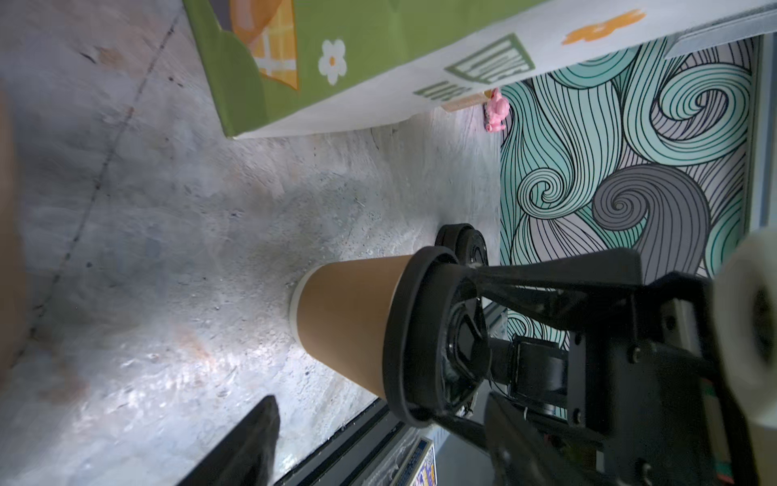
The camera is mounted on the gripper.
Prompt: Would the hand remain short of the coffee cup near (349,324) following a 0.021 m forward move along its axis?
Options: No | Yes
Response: Yes

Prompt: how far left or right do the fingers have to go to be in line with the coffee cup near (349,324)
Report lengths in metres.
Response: left by 0.016 m

